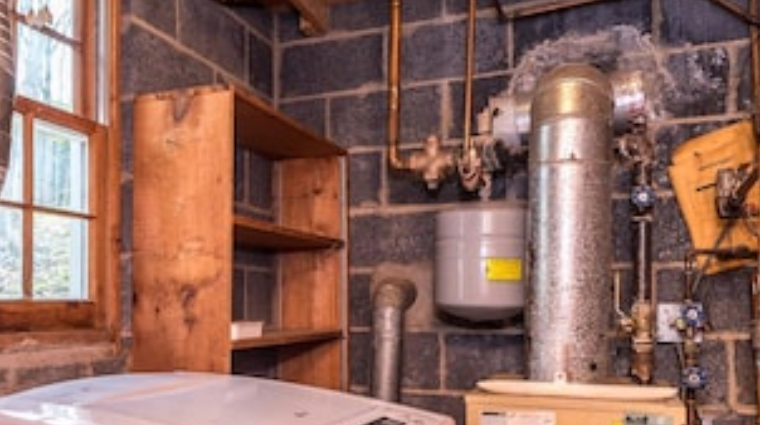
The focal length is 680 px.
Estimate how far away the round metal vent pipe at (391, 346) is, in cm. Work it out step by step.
Endpoints: (397, 275), (377, 399)
Actual size ≈ 38.9 cm
Apparent size = √((397 - 377)² + (399 - 275)²) = 126 px
Depth = focal length · actual size / apparent size = 680 · 38.9 / 126 = 209.9 cm
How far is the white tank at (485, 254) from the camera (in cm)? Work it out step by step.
Endpoints: (480, 201), (480, 323)
Actual size ≈ 34.1 cm
Apparent size = 323 - 201 = 122 px
Depth = focal length · actual size / apparent size = 680 · 34.1 / 122 = 190.1 cm
